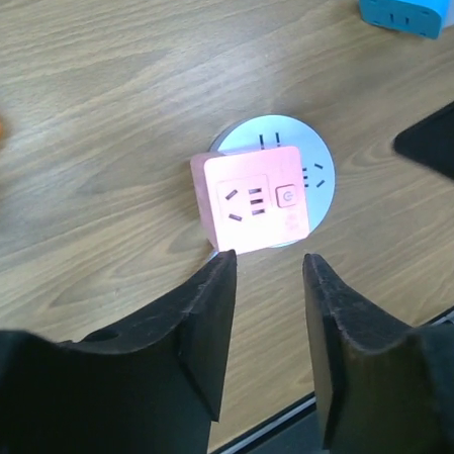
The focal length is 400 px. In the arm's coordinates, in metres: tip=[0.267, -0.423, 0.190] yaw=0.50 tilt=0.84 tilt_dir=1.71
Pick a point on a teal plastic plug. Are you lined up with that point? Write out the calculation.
Teal plastic plug: pixel (397, 3)
Where the gripper would land, going straight down: (221, 229)
Offset right in the image ≈ 0.141 m
Offset up in the image ≈ 0.154 m
Image right, in the arm's axes = (cos(yaw), sin(yaw)) = (cos(0.50), sin(0.50)) = (0.878, 0.479)
Image up, in the arm's axes = (-sin(yaw), cos(yaw)) = (-0.479, 0.878)
Move = offset right × image right + offset up × image up = 0.141 × (0.878, 0.479) + 0.154 × (-0.479, 0.878) = (0.050, 0.203) m
Target = tip + move = (0.267, -0.423) + (0.050, 0.203) = (0.317, -0.220) m
Length of the move = √(0.050² + 0.203²) = 0.209 m
Lined up (within 0.02 m)? 0.209 ≥ 0.02, so no
